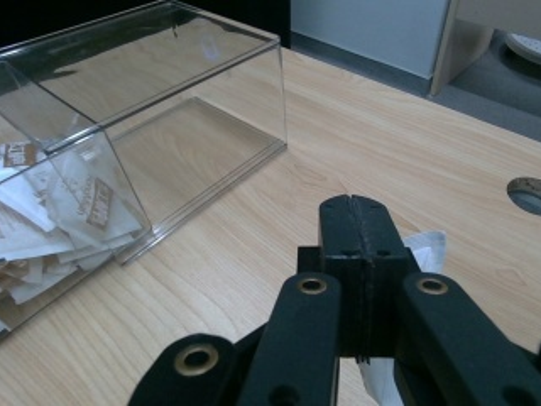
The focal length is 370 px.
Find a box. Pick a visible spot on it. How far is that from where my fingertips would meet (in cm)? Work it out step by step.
Where the fingertips would meet: at (346, 224), depth ~ 11.2 cm
Box: at (122, 114), depth ~ 21.8 cm
Forward = object depth - fingertip depth = 21.8 - 11.2 = 10.6 cm
Right of the fingertips ~ -12.5 cm
Down from the fingertips ~ -5.9 cm
Total distance = sqrt(forward**2 + right**2 + down**2) = sqrt(10.6**2 + (-12.5)**2 + (-5.9)**2) = 17.4 cm
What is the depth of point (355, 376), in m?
0.221
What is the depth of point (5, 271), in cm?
21.8
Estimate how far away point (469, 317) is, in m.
0.061
